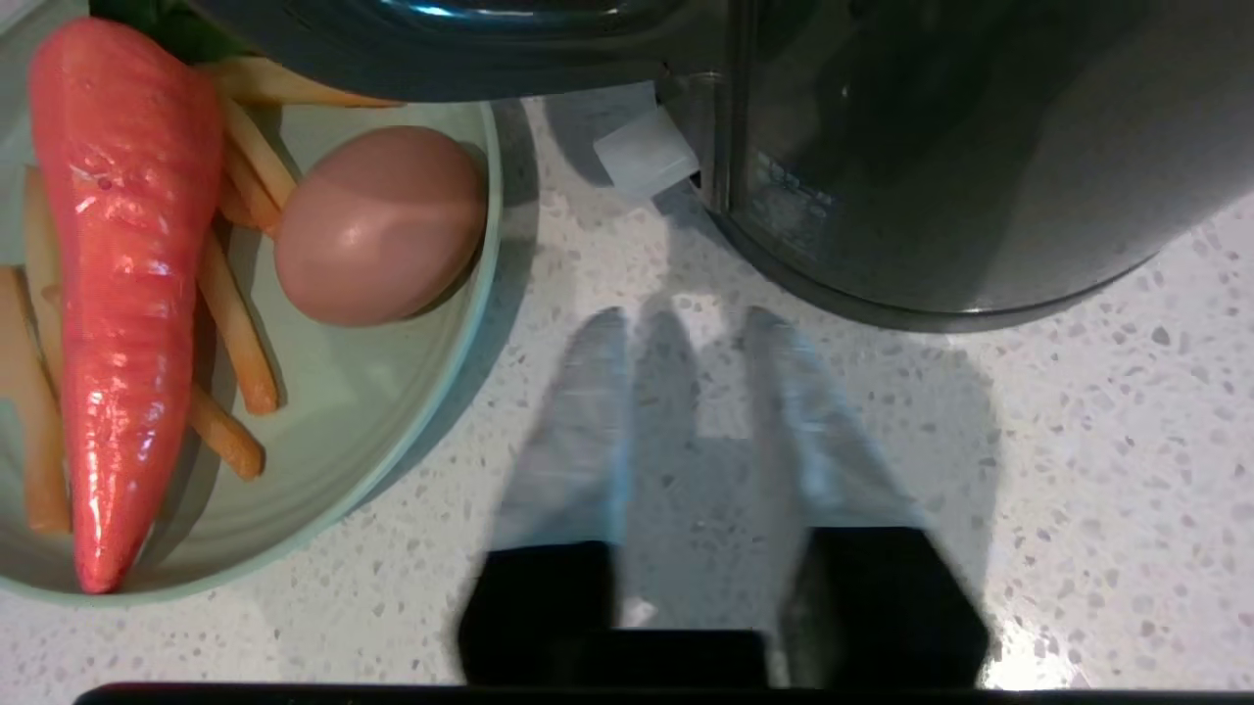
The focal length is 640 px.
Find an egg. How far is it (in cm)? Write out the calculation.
Pixel: (377, 226)
Opposite edges: (274, 243), (486, 208)
Size in pixels = √((486 − 274)² + (243 − 208)²) = 215 px
Real size ≈ 5.4 cm
Depth = focal length × real size / size in pixels = 640 × 5.4 / 215 = 16.1 cm
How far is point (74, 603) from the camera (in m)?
0.159
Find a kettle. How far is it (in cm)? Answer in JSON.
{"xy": [930, 177], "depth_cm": 10.2}
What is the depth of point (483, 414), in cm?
18.1
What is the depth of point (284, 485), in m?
0.184
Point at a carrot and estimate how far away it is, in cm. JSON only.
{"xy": [127, 295], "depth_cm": 16.7}
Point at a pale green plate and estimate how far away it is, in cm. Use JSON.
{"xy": [353, 418], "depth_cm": 18.6}
